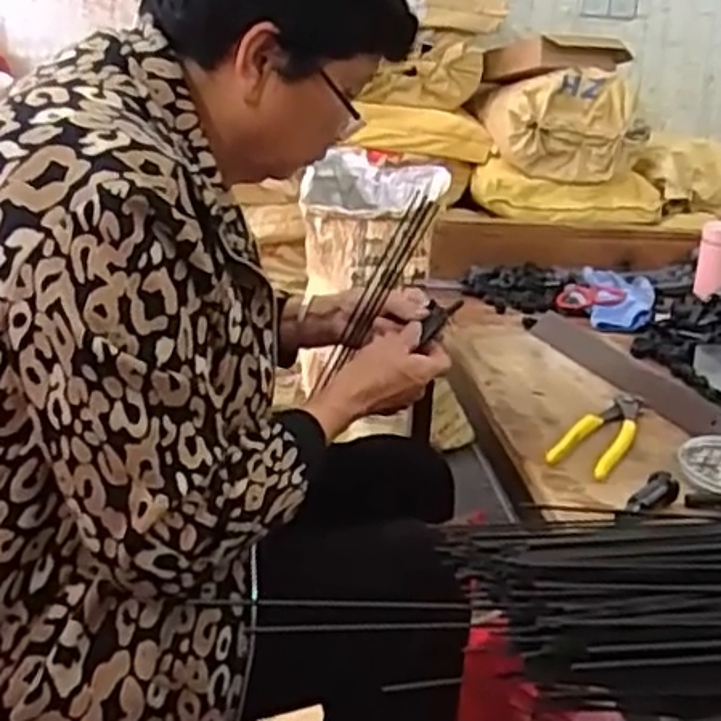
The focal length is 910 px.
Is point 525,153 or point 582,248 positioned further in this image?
point 525,153

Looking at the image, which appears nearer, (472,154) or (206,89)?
(206,89)

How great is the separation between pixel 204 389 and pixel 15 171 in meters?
0.205

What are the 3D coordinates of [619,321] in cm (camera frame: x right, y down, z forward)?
(30.9, -4.7, 108.2)

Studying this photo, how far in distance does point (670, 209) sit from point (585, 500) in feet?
5.147

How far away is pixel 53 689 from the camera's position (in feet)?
2.369

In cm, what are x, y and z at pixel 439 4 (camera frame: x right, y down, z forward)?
(19.9, -89.8, 220.5)

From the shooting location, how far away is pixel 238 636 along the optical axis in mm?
782

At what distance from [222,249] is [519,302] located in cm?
52.7

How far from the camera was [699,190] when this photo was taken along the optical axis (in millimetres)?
2208

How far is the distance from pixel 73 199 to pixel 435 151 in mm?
1730

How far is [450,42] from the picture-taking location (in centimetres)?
214.8

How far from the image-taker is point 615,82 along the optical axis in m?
2.096

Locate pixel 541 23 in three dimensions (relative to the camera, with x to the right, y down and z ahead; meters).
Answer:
(0.526, -0.973, 2.523)

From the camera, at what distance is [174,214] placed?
0.643m

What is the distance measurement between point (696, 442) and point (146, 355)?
0.463 metres

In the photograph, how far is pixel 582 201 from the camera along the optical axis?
84.72 inches

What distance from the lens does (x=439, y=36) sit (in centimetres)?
214.1

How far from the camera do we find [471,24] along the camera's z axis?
2.193m

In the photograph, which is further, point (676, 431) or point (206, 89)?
point (676, 431)

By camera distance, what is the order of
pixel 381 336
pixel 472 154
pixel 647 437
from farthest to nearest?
pixel 472 154
pixel 381 336
pixel 647 437

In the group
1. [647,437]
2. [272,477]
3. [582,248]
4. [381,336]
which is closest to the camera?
[272,477]

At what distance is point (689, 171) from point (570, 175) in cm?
32.8
